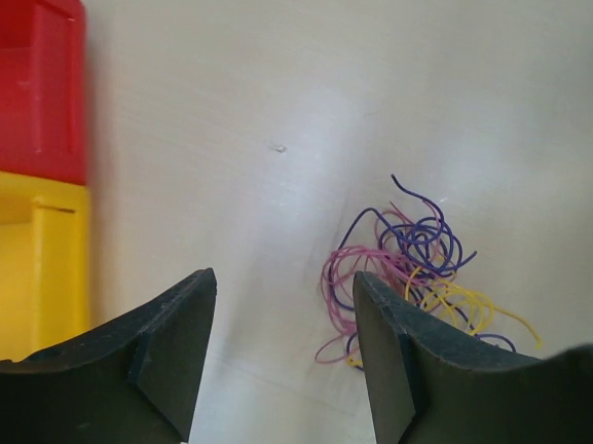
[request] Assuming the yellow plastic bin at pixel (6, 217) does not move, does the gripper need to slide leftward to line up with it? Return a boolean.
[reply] true
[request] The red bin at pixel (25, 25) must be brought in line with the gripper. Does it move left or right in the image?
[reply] right
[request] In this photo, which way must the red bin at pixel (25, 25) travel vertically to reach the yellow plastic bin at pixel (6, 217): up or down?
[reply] down
